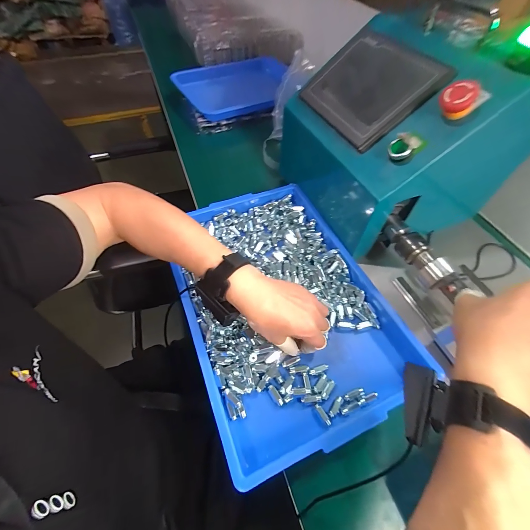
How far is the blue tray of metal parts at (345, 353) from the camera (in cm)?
43.1
